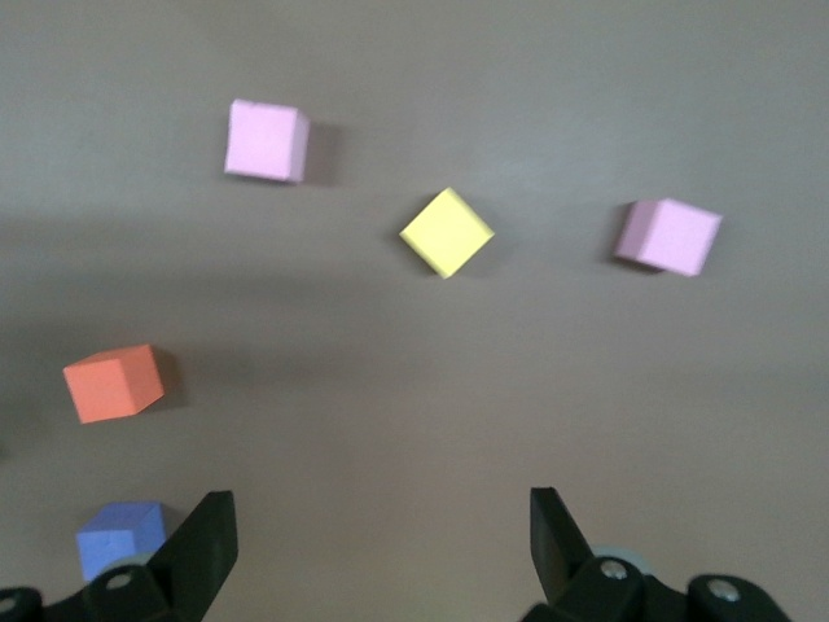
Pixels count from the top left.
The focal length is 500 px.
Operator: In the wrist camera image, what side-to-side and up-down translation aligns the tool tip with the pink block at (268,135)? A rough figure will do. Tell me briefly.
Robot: Adjust 12 cm left and 19 cm up.
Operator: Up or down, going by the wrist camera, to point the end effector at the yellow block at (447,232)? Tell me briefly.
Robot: The gripper should go up.
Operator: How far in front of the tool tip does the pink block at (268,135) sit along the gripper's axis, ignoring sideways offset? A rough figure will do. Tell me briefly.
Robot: It's 33 cm.
